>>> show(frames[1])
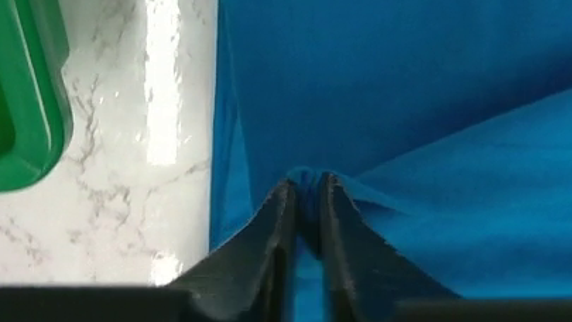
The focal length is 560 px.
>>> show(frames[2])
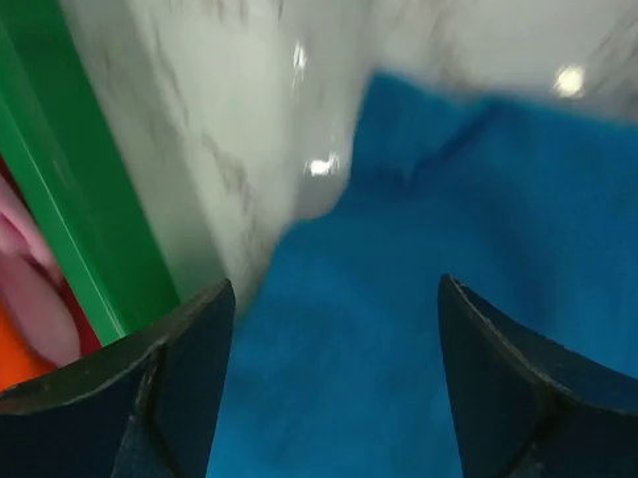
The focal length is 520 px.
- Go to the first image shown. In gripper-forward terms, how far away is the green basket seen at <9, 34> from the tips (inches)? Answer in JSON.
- {"result_in": 0.7}
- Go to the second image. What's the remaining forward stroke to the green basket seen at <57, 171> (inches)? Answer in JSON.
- {"result_in": 1.1}
